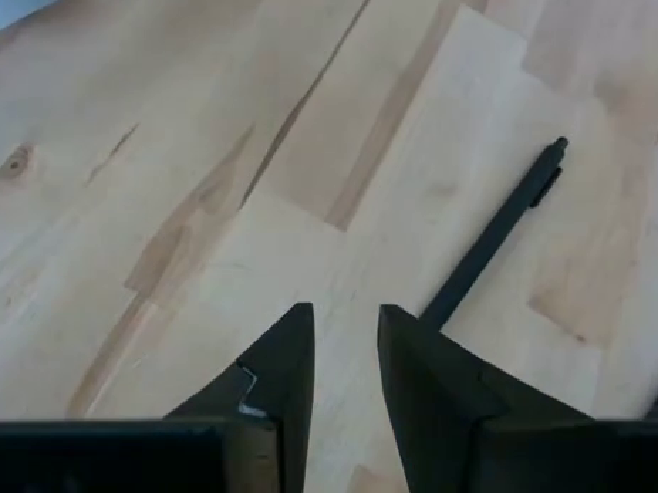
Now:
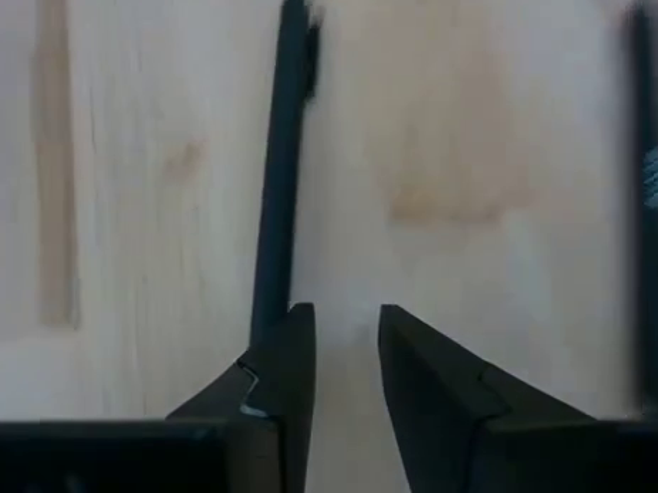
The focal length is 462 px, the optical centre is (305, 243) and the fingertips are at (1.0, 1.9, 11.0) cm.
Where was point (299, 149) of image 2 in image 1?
[509, 231]
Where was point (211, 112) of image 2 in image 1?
[473, 175]
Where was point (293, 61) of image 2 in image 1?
[533, 186]
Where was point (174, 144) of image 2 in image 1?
[444, 178]
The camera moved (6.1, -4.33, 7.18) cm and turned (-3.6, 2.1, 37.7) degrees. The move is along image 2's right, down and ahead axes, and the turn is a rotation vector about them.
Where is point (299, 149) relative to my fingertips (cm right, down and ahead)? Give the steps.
In image 1: (509, 231)
Lens distortion: small
Corrected for the turn = (509, 231) rotated by (3.6, -2.1, -37.7) degrees = (434, 87)
Disparity in x = 434 - 299 = 135 px
Pixels from centre = 434 - 305 = 129 px
Depth = (focal length * move right - pixels from centre * move ahead) / disparity = (462 * 6.1 - 129 * 7.18) / 135 = (2818.2 - 926.22) / 135 = 1891.98 / 135 = 14.0 cm
Right of the camera = (x - centre x) * depth / focal length = (299 - 305) * 14.0 / 462 = -0.2 cm
Down from the camera = (y - centre y) * depth / focal length = (149 - 243) * 14.0 / 462 = -2.8 cm
Offset = (right, down, depth) - fingertips = (-0.2, -2.8, 14.0) - (1.0, 1.9, 11.0) = (-1.2, -4.7, 3.0) cm
Between the fingers? no
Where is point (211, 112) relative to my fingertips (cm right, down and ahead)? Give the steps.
In image 1: (473, 175)
Lens distortion: small
Corrected for the turn = (473, 175) rotated by (3.6, -2.1, -37.7) degrees = (372, 64)
Disparity in x = 372 - 211 = 161 px
Pixels from centre = 372 - 305 = 67 px
Depth = (focal length * move right - pixels from centre * move ahead) / disparity = (462 * 6.1 - 67 * 7.18) / 161 = (2818.2 - 481.06) / 161 = 2337.14 / 161 = 14.5 cm
Right of the camera = (x - centre x) * depth / focal length = (211 - 305) * 14.5 / 462 = -3.0 cm
Down from the camera = (y - centre y) * depth / focal length = (112 - 243) * 14.5 / 462 = -4.1 cm
Offset = (right, down, depth) - fingertips = (-3.0, -4.1, 14.5) - (1.0, 1.9, 11.0) = (-4.0, -6.0, 3.5) cm
Between the fingers? no
